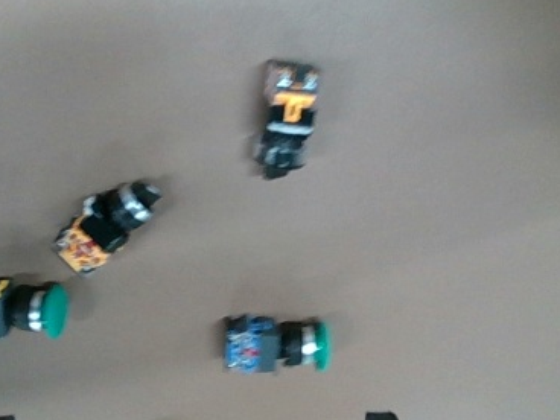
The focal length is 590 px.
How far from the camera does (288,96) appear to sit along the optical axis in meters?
0.369

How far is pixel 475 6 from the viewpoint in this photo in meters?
0.399

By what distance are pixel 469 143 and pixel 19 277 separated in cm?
34.3

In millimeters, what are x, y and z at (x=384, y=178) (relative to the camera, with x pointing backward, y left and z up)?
(-434, -75, 23)

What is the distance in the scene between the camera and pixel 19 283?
0.423 m

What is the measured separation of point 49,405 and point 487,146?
39.5cm

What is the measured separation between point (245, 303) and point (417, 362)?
0.157 m

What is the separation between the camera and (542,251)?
47.6 cm

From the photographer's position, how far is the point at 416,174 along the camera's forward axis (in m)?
0.437

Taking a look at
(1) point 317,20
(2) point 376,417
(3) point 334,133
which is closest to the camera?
(2) point 376,417

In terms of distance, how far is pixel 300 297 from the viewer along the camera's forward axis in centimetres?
46.0

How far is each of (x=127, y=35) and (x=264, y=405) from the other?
31.3cm

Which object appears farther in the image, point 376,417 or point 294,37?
point 294,37

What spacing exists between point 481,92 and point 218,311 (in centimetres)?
24.9

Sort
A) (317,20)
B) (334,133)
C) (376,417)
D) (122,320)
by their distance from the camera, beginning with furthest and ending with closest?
1. (122,320)
2. (334,133)
3. (317,20)
4. (376,417)

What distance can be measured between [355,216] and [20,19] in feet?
0.873

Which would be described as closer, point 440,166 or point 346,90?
point 346,90

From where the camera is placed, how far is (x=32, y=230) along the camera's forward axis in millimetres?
410

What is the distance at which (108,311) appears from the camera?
17.38 inches

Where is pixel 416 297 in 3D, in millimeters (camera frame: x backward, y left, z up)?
(-475, -107, -69)

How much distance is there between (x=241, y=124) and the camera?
0.404 meters

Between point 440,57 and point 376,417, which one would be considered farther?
point 440,57

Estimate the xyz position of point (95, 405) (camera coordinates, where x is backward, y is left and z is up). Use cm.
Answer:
(-47.1, 15.1, -16.0)
